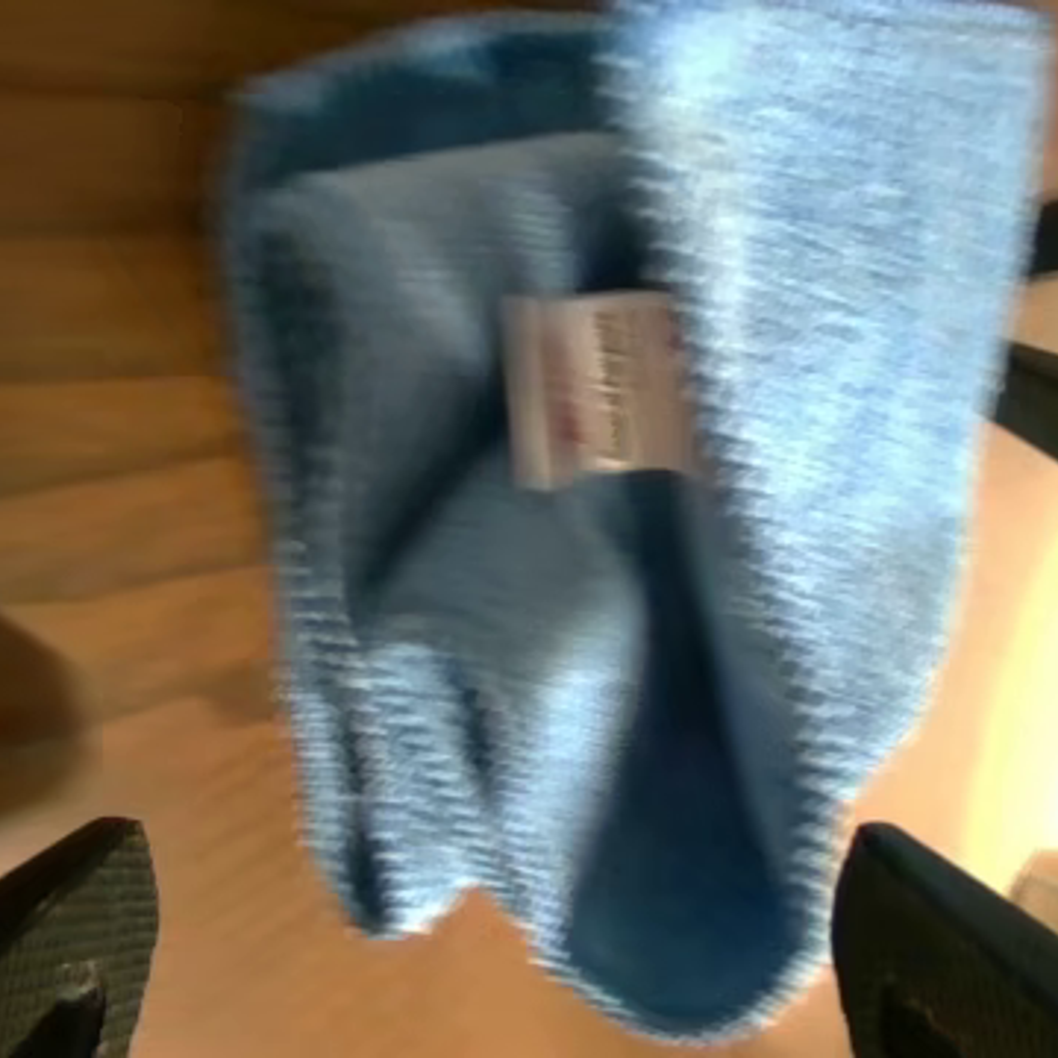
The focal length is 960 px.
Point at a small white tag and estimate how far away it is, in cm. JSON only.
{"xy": [592, 348], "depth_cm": 9.8}
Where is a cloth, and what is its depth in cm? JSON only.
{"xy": [606, 662], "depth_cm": 10.2}
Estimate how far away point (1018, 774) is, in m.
0.557
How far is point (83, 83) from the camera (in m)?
0.086
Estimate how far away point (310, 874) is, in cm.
13.5
